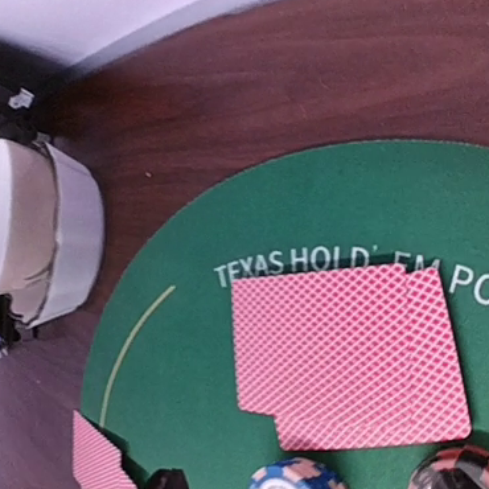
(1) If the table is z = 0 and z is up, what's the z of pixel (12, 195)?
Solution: 0.074 metres.
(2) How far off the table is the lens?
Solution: 0.160 metres.
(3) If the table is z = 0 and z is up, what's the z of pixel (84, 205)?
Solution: 0.021 metres.
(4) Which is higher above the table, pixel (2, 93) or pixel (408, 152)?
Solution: Pixel (2, 93).
